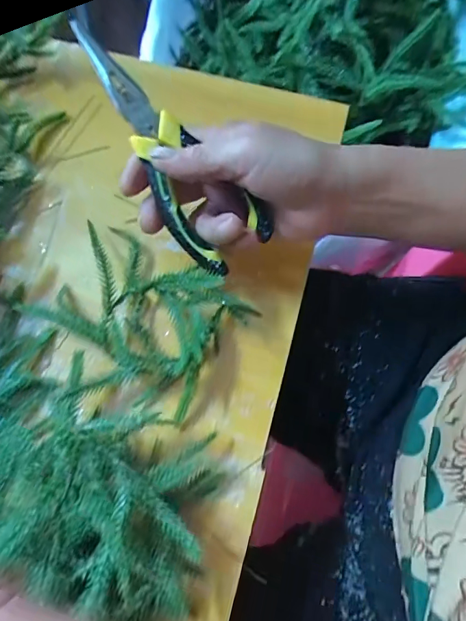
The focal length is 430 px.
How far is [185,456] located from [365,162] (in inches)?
8.17

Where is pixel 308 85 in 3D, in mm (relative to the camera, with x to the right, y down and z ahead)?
(83, -248, 478)

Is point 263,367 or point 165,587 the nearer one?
point 165,587

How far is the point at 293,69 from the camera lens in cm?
46.8

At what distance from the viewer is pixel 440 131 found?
509 mm

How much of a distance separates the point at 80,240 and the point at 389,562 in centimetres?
31.7

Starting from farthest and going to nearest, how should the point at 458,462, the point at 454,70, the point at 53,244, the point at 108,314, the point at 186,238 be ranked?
the point at 454,70 > the point at 53,244 > the point at 108,314 > the point at 186,238 > the point at 458,462

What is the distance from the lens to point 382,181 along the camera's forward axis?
0.254 m

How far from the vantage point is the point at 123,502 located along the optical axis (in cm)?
22.3

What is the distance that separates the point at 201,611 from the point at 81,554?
0.086 m

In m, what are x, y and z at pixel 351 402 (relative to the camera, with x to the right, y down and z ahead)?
(0.101, 0.078, 0.370)

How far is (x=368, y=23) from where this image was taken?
0.437m

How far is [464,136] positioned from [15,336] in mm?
503

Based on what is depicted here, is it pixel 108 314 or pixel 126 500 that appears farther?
pixel 108 314

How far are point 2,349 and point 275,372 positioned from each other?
0.191 meters

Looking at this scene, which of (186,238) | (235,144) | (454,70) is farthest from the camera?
(454,70)

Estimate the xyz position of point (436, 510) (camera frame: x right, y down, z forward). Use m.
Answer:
(0.102, 0.100, 0.217)

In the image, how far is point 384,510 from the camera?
30.4 cm

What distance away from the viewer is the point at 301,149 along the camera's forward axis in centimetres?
23.6

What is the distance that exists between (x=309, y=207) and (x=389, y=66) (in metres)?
0.291

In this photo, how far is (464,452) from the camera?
20.5 centimetres

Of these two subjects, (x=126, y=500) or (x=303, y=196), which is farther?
(x=303, y=196)

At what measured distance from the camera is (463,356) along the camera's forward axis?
0.279 metres
